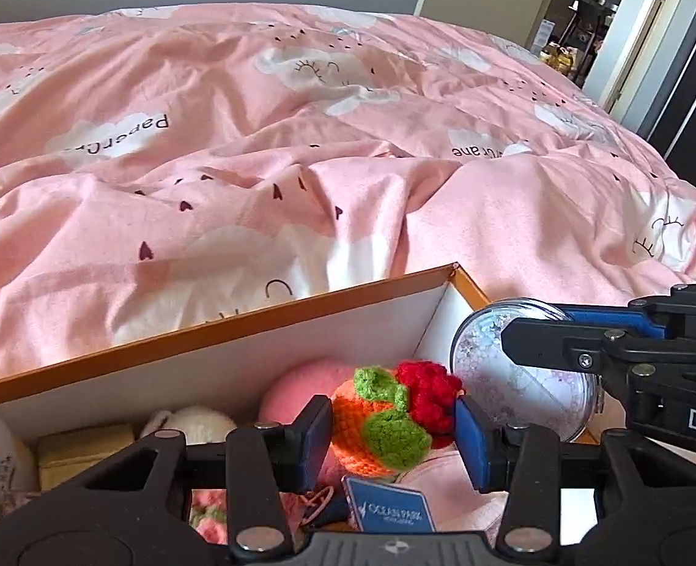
**Question:** At which pixel can you see the orange-rimmed cardboard box, and how far away, in centimeters? If it isn't there, say "missing".
**Answer:** column 284, row 311, 22 cm

**Question:** At which pixel can you see the pink bed cover, and how far away, in centimeters? If it isn't there, say "missing".
**Answer:** column 271, row 134, 51 cm

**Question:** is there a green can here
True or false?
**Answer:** false

**Question:** Say which is more distant from the camera: the crocheted toy seen at column 394, row 421 or the spot at pixel column 408, row 311. If it isn't there, say "missing".
**Answer:** the spot at pixel column 408, row 311

